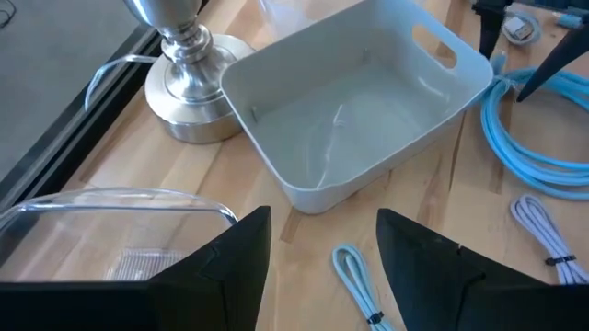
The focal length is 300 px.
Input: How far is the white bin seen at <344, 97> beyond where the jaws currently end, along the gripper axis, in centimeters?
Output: 23.7 centimeters more.
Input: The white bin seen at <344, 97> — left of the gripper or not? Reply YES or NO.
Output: NO
